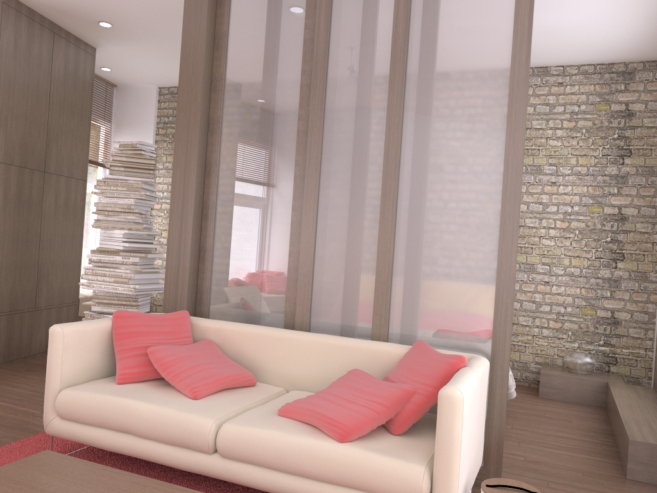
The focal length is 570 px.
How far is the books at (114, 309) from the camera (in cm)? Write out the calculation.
Edges: (91, 309), (149, 310)
True size: about 51.2 cm
Apparent size = sqrt((149 - 91)^2 + (310 - 309)^2) = 58 px
Depth = focal length * true size / apparent size = 570 * 51.2 / 58 = 503.2 cm
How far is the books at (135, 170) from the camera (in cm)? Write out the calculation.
Edges: (109, 170), (155, 171)
True size: about 40.9 cm
Apparent size = sqrt((155 - 109)^2 + (171 - 170)^2) = 46 px
Depth = focal length * true size / apparent size = 570 * 40.9 / 46 = 506.8 cm
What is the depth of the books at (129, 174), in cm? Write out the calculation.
Edges: (109, 172), (155, 176)
True size: about 41.1 cm
Apparent size = sqrt((155 - 109)^2 + (176 - 172)^2) = 46 px
Depth = focal length * true size / apparent size = 570 * 41.1 / 46 = 509.3 cm
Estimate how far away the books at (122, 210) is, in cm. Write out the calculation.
Edges: (95, 207), (150, 212)
True size: about 48.8 cm
Apparent size = sqrt((150 - 95)^2 + (212 - 207)^2) = 55 px
Depth = focal length * true size / apparent size = 570 * 48.8 / 55 = 505.7 cm
